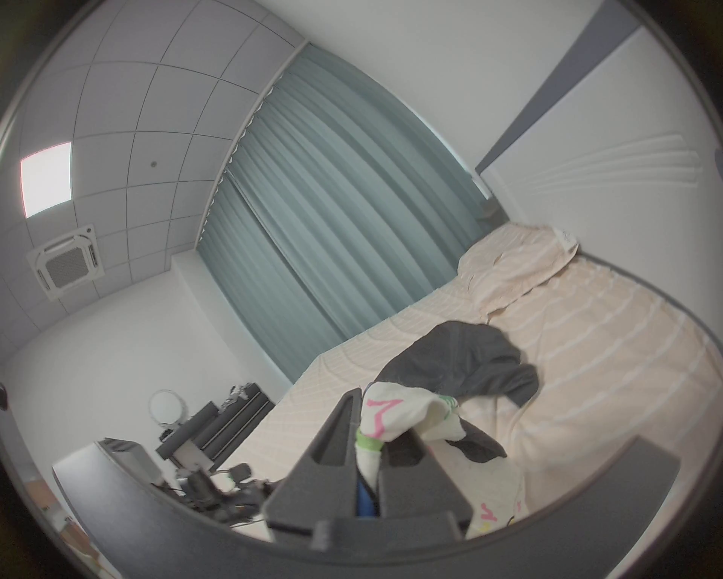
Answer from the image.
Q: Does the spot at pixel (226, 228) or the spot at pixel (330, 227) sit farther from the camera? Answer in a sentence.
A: Given the spot at pixel (226, 228) and the spot at pixel (330, 227), the farther one from the lens is the spot at pixel (226, 228).
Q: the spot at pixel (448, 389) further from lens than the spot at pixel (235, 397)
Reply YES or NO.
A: NO
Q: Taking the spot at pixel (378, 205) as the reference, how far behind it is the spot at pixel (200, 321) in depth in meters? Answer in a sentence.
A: Behind the spot at pixel (378, 205), at a greater camera distance, sits the spot at pixel (200, 321), by 1.05 metres.
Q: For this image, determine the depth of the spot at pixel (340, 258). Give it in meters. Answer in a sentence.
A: The camera is separated from the spot at pixel (340, 258) by 1.73 metres.
